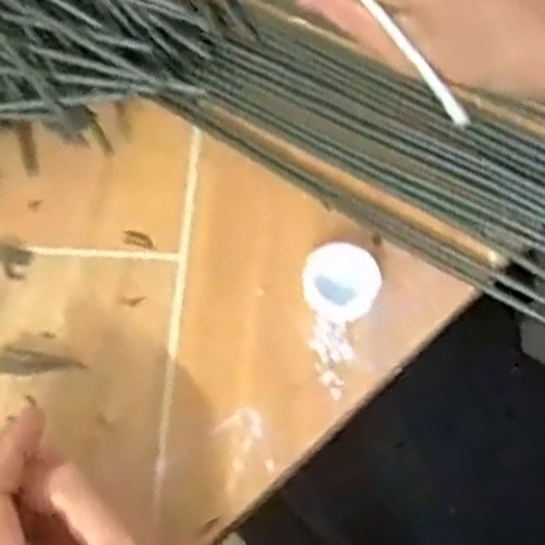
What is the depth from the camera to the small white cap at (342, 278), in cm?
37.9
